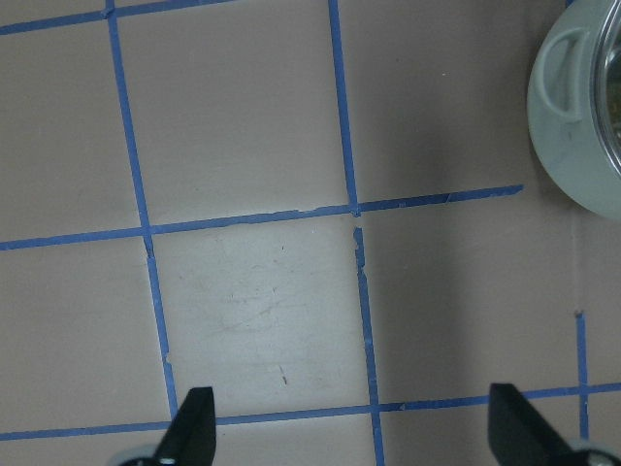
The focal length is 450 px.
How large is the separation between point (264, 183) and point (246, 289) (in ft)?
0.401

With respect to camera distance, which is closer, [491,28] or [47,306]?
[491,28]

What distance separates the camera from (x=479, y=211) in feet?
1.609

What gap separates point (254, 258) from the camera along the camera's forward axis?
508 mm

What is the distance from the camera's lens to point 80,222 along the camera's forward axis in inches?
20.10

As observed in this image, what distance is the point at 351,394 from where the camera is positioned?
52.6 centimetres

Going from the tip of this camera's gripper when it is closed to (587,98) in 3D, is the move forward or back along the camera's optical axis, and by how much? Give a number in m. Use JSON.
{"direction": "forward", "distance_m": 0.199}

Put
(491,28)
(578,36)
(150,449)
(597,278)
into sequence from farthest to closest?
(150,449)
(597,278)
(491,28)
(578,36)

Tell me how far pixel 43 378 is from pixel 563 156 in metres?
0.620

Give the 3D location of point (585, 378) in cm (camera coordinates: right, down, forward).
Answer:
(31.0, 16.7, 51.2)

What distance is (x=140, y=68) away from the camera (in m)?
0.484

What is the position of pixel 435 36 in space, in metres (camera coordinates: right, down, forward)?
(0.125, -0.204, 0.467)

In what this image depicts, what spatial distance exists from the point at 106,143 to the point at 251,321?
0.257 m

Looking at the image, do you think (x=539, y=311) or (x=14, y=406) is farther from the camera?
(x=14, y=406)

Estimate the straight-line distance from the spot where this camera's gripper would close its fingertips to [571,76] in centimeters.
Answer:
34.5

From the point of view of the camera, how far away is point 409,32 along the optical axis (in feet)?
1.532

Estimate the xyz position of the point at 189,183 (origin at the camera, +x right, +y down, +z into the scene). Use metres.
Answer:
(-0.139, -0.054, 0.499)

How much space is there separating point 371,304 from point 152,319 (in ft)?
0.833

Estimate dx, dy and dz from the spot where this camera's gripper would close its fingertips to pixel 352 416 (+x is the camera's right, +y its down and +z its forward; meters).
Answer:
(0.033, 0.159, 0.370)

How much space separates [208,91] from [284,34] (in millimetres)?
102

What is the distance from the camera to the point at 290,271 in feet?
1.668

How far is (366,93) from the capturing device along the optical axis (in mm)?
478

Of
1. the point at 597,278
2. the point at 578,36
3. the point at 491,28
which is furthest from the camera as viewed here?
the point at 597,278

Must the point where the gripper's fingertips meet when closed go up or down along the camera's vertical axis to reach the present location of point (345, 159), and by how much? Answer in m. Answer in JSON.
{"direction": "up", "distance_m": 0.137}

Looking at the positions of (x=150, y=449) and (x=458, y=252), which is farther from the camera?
(x=150, y=449)

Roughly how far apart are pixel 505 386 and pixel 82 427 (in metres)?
0.567

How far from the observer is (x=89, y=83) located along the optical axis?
1.601ft
